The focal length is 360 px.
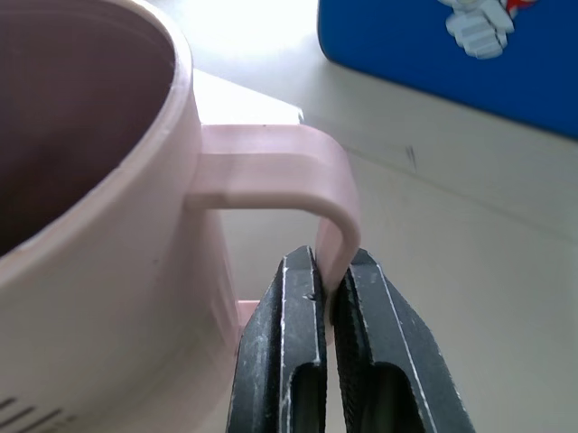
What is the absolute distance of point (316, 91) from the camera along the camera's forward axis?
0.266m

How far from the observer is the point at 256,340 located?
0.063 m

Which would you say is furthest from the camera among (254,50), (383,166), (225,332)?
(254,50)

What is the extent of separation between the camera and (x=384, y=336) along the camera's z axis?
2.44 inches

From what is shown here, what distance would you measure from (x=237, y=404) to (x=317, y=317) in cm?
2.0

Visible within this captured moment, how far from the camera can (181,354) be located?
0.265 ft

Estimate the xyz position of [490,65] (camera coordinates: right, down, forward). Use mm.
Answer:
(134, -98, 229)

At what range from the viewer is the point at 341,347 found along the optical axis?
71 millimetres

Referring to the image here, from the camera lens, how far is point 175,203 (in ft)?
0.198

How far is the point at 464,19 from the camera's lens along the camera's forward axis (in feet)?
0.711

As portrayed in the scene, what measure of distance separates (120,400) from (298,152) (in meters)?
0.063

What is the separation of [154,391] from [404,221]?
0.153 metres

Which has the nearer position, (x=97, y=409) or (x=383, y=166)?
(x=97, y=409)

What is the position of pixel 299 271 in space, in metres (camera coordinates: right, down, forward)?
(0.003, 0.012, 0.076)

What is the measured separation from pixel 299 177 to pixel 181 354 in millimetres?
50

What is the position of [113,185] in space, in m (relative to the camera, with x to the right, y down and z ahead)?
(-0.025, -0.004, 0.051)

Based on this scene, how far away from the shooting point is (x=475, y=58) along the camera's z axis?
23.0 cm

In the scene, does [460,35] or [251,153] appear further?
[460,35]

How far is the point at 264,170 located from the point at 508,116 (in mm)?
256

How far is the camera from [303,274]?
74 millimetres

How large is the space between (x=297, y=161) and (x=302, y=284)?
0.081ft

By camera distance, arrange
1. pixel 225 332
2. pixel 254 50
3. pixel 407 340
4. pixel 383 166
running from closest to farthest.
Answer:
pixel 407 340, pixel 225 332, pixel 383 166, pixel 254 50

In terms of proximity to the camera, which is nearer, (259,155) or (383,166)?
(259,155)
